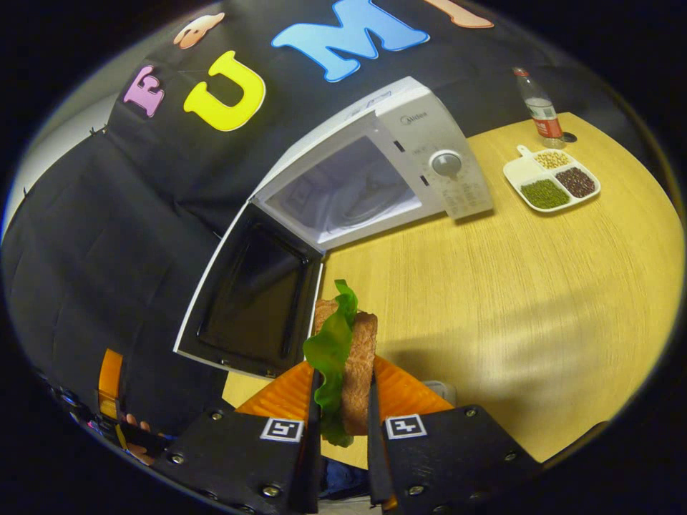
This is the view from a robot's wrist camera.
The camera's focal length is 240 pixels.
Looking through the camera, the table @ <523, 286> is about 223 mm away.
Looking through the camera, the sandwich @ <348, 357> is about 116 mm away.
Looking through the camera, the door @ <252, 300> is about 334 mm away.
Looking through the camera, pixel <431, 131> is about 232 mm away.
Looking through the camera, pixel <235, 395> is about 440 mm away.
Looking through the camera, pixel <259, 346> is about 300 mm away.
